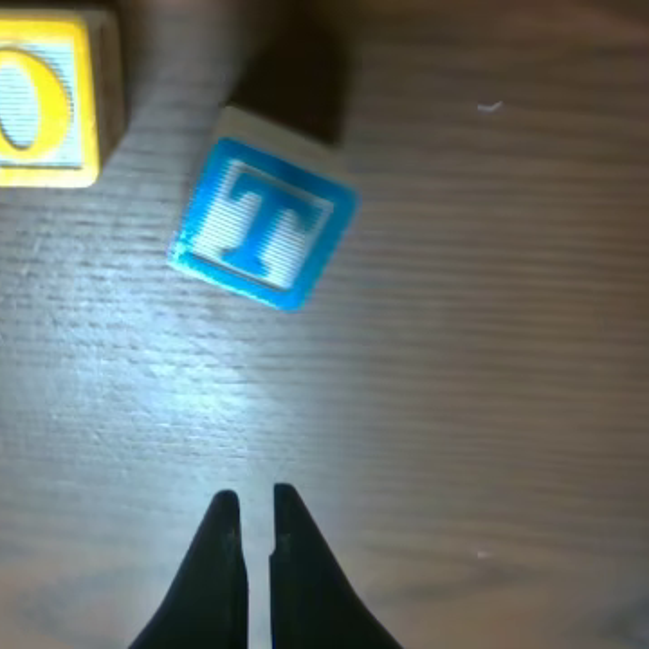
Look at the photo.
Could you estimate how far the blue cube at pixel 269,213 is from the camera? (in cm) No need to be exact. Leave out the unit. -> 12
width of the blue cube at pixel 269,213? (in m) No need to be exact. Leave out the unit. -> 0.03
